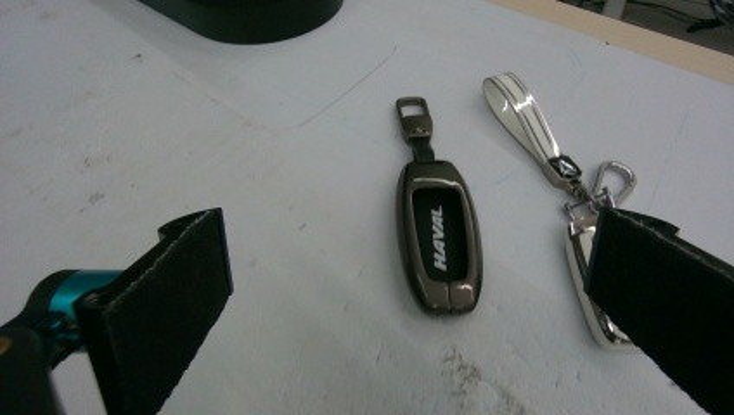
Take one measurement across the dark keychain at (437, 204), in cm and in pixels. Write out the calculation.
True span: about 3.7 cm
Edges: (398, 210), (470, 200)
Span in the image = sqrt((470 - 398)^2 + (210 - 200)^2) = 73 px
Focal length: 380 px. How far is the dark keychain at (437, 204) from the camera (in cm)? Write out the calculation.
Distance from the camera = focal length * true span / span in the image = 380 * 3.7 / 73 = 19.3 cm
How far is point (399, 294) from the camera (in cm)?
18.3
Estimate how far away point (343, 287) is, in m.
0.19
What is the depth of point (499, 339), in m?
0.17
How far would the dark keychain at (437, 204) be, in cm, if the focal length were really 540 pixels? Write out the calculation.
Distance from the camera = focal length * true span / span in the image = 540 * 3.7 / 73 = 27.4 cm
